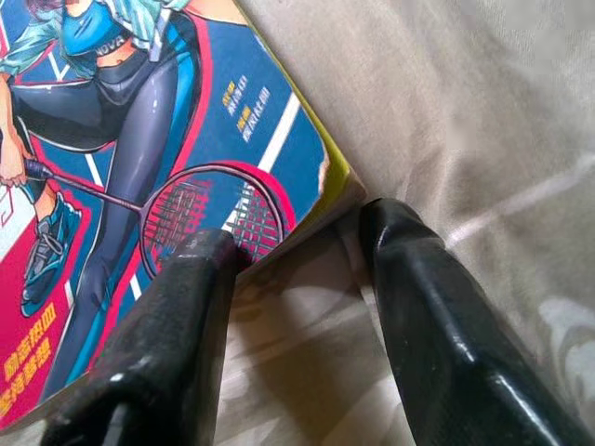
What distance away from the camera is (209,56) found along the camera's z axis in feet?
0.373

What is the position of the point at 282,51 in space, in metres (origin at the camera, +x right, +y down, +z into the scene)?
(-0.005, -0.050, 0.109)

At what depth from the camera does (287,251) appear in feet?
0.330

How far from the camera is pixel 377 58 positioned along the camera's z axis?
9.9 centimetres

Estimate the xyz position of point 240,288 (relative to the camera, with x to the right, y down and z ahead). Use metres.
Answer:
(-0.016, 0.019, 0.104)

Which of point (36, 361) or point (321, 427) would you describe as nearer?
point (321, 427)

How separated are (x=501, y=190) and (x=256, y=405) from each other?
0.270 ft

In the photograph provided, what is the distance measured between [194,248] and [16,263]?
8.7 cm

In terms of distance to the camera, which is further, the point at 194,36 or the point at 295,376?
the point at 194,36

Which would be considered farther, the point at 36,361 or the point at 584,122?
the point at 36,361

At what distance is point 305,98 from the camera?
10.4 centimetres

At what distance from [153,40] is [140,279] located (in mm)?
81

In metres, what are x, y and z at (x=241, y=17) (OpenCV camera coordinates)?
(-0.017, -0.062, 0.112)

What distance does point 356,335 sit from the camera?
93 millimetres

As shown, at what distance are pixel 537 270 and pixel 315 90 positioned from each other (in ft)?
0.234

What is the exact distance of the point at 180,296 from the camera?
70 millimetres

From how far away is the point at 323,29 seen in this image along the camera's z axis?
10.7 centimetres

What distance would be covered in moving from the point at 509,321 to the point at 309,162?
59mm

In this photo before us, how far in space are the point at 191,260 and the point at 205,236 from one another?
0.55 inches

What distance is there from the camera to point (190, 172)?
0.110 metres

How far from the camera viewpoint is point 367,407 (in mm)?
89
